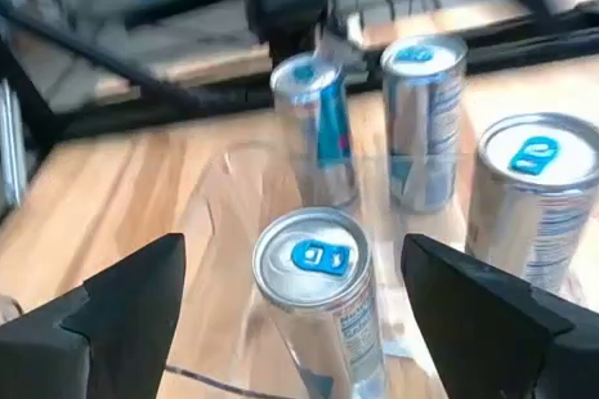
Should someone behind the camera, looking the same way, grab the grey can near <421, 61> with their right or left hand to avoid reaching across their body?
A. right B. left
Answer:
A
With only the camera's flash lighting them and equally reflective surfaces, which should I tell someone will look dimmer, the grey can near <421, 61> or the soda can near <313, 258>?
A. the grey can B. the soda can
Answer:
A
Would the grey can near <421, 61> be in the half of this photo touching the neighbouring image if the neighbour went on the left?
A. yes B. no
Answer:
B
